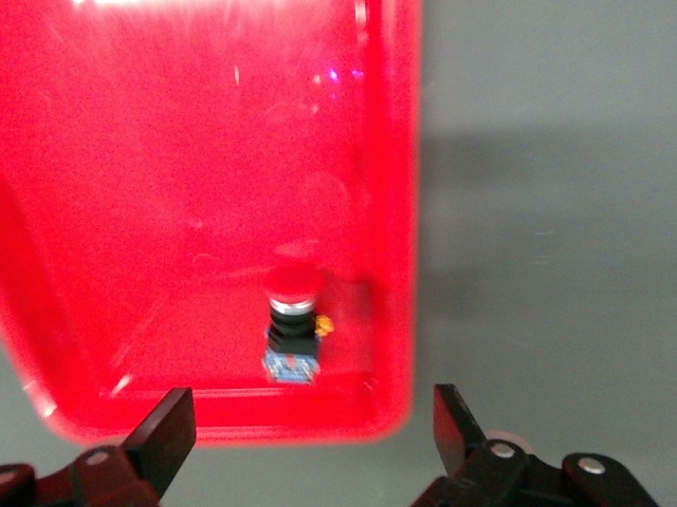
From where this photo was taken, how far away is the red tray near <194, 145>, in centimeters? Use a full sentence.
The z-distance from the camera to the red tray near <194, 145> is 23.2 cm.
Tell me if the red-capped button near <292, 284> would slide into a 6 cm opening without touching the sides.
Yep
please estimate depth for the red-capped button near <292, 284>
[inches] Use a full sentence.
In camera coordinates, the red-capped button near <292, 284> has a depth of 10.5 in.
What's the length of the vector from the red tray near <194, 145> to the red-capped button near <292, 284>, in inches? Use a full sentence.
In the real scene, the red tray near <194, 145> and the red-capped button near <292, 284> are separated by 4.0 in, point to point.
